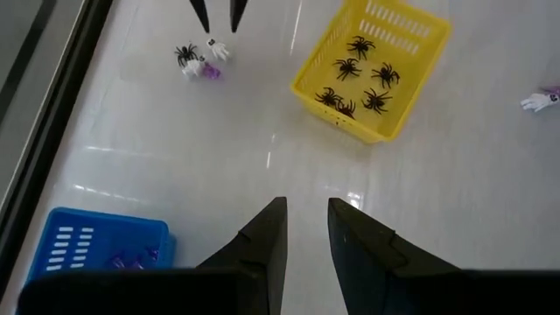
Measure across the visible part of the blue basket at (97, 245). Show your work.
Actual size ~ 11.7 cm
Opposite edges: (38, 245), (170, 232)
Size in pixels = sqrt((170 - 38)**2 + (245 - 232)**2) = 133 px
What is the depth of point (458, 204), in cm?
30.1
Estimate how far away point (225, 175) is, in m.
0.317
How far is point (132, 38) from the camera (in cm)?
36.5
